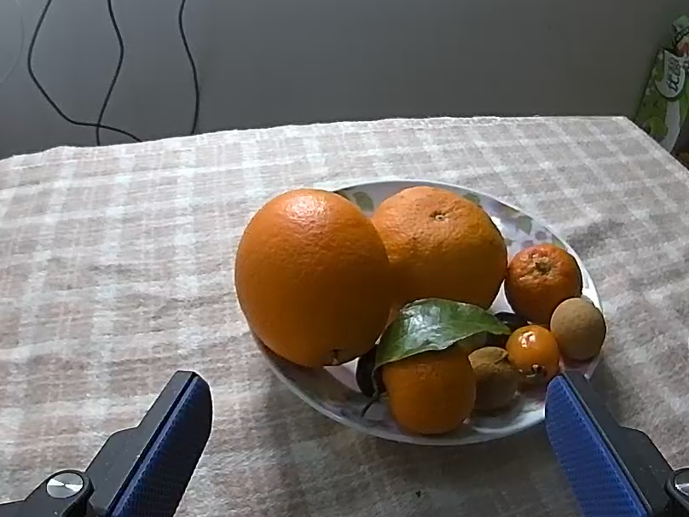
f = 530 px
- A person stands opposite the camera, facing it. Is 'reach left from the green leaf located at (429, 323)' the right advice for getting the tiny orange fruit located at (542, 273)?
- Yes.
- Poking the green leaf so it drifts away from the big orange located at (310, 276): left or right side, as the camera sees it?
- Left.
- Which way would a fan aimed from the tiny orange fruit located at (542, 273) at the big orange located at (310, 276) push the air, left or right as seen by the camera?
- Left.
